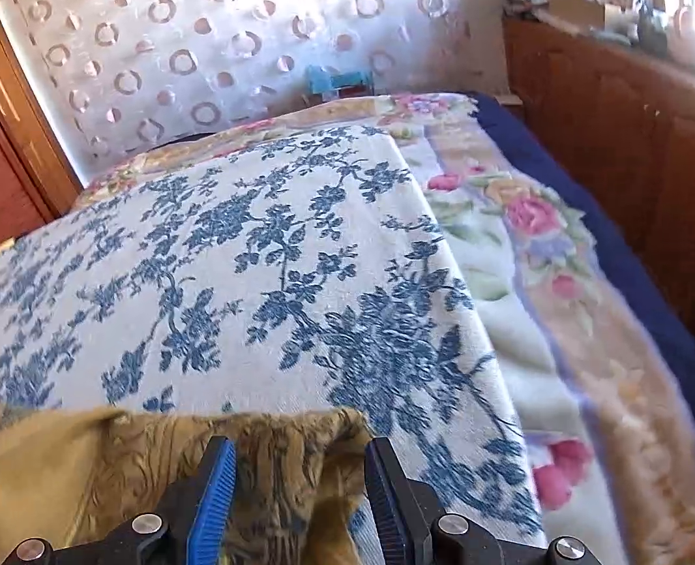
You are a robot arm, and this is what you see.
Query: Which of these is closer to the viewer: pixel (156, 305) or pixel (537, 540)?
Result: pixel (537, 540)
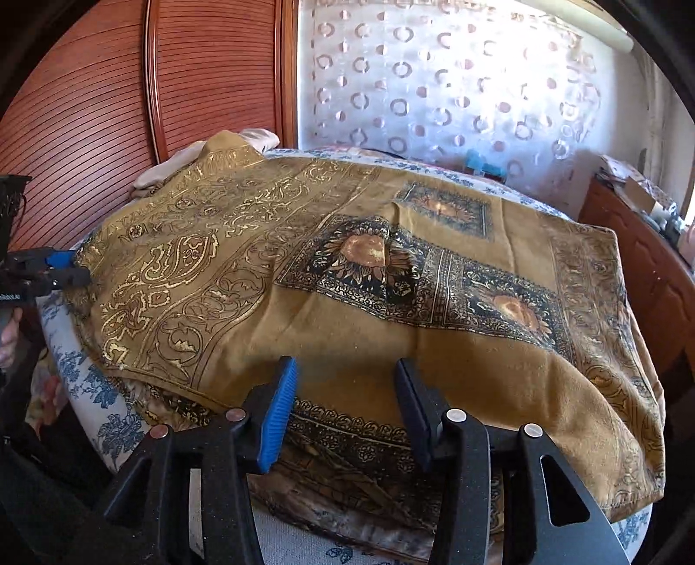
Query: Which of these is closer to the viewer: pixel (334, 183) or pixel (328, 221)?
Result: pixel (328, 221)
